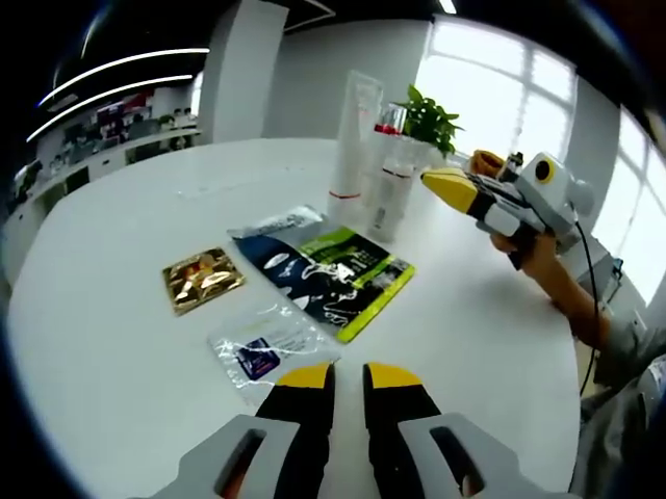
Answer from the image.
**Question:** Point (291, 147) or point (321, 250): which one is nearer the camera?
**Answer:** Looks like point (321, 250).

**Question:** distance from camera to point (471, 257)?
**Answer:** It's roughly 27.6 cm from the lens.

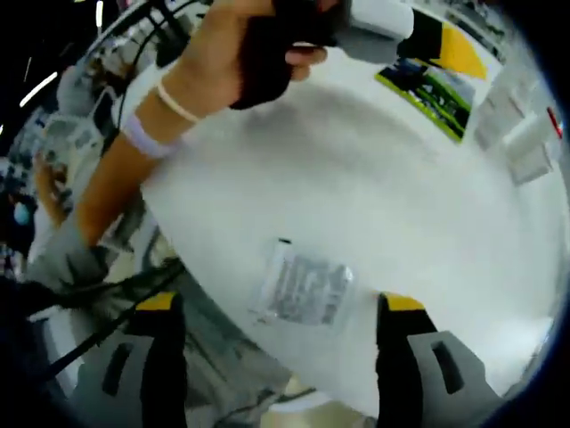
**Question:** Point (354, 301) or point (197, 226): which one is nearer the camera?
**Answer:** Looks like point (354, 301).

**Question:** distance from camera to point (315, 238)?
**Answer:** It's roughly 12.2 cm from the lens.

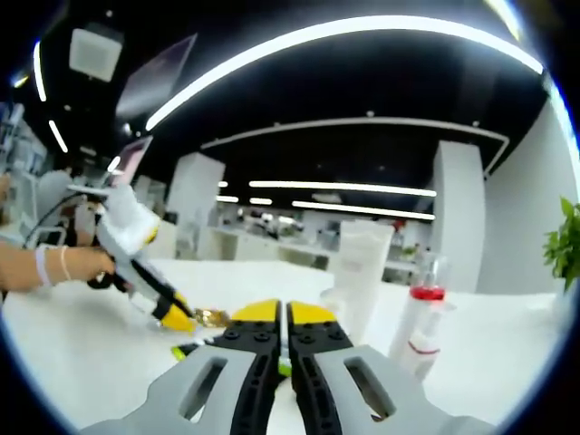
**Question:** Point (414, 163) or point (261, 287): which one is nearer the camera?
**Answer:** Looks like point (261, 287).

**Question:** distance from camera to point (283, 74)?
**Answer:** It's roughly 198.1 cm from the lens.

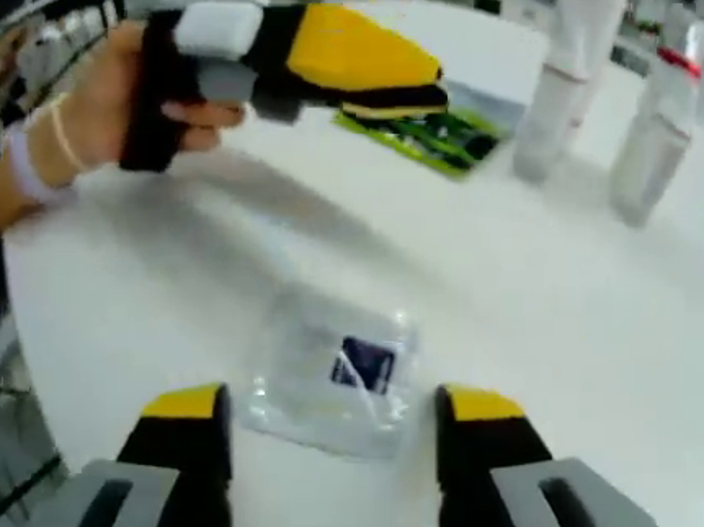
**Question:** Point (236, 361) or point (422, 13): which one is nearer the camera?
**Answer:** Looks like point (236, 361).

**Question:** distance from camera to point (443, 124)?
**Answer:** It's roughly 25.7 cm from the lens.

